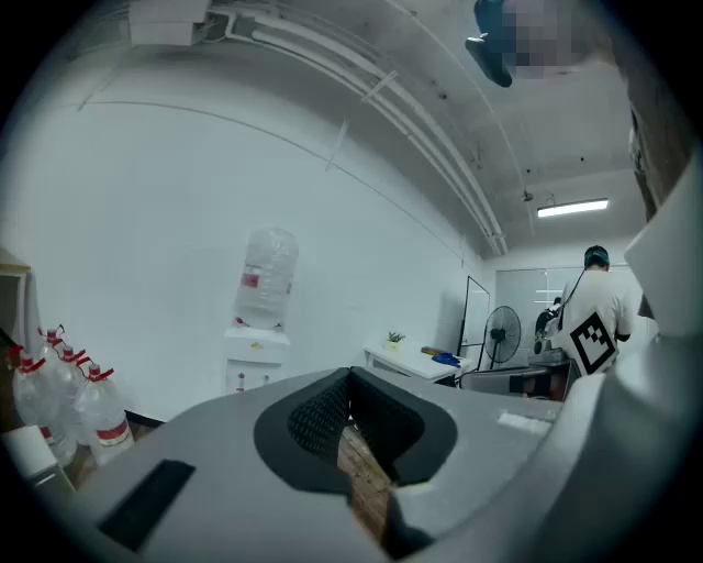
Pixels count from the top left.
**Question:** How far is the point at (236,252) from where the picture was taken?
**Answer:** 85.0 cm

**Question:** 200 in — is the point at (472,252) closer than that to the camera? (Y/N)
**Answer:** Y

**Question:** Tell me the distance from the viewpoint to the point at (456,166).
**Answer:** 156.4 cm

